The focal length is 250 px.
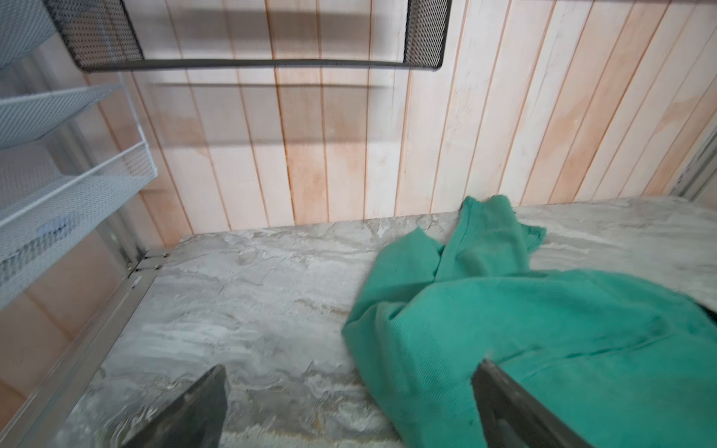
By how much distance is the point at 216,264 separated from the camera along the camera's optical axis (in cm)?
38.4

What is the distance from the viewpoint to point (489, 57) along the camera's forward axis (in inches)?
15.58

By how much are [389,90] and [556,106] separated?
0.317 m

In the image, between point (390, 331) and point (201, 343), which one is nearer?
point (390, 331)

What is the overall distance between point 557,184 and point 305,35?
0.554 m

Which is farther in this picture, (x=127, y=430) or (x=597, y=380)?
(x=127, y=430)

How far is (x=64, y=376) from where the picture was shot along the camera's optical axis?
10.18 inches

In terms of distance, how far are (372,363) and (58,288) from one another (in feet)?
1.308

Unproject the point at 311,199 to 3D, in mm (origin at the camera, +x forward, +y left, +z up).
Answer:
(446, 72, 49)

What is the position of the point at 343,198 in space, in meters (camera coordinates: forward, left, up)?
(0.457, 0.016, 0.051)

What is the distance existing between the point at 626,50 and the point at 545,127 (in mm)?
149

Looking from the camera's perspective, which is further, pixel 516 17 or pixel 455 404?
pixel 516 17

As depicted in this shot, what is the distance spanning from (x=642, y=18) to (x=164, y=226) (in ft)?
2.728

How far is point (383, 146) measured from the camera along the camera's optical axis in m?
0.427

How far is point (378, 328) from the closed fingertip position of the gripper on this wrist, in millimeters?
131

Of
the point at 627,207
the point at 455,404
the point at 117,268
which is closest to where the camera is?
the point at 455,404

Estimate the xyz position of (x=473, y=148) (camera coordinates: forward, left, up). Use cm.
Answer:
(46.7, -22.6, 14.0)

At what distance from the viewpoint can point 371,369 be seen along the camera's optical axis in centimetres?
23.5

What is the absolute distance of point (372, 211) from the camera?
0.483m

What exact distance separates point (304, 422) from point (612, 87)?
0.679m

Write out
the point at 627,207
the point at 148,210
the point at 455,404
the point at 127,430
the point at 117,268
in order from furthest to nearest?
the point at 627,207 → the point at 148,210 → the point at 117,268 → the point at 127,430 → the point at 455,404

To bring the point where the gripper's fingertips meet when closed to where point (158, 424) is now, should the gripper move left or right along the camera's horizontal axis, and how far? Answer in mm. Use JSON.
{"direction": "left", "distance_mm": 52}

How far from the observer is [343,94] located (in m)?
0.371

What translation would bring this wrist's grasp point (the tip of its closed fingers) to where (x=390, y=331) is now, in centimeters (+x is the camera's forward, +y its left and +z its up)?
(10.6, -3.1, -2.6)

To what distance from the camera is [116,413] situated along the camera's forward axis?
23.3 centimetres

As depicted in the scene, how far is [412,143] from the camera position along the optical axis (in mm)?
439

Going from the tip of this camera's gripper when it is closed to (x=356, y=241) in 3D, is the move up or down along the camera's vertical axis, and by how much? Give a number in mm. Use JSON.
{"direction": "up", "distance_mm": 30}
